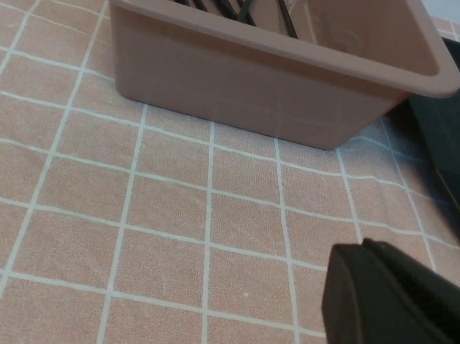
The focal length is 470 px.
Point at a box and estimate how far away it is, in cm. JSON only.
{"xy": [246, 80], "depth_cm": 28.6}
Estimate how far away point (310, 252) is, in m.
0.274
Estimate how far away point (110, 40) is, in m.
0.361
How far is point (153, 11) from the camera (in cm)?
24.1
